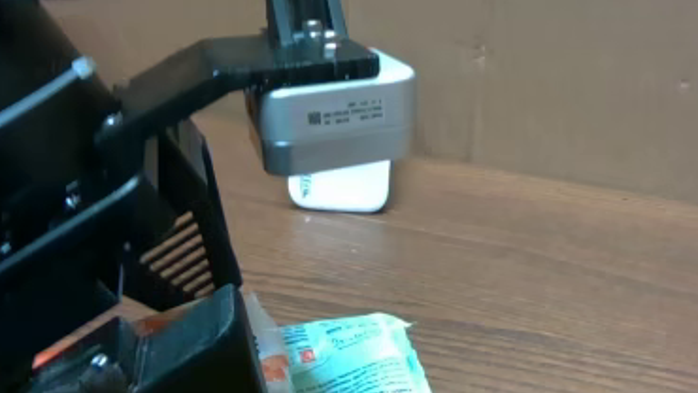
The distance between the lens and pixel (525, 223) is 52.8 centimetres.
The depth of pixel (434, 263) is 47.3 centimetres.
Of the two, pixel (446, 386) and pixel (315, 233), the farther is pixel (315, 233).
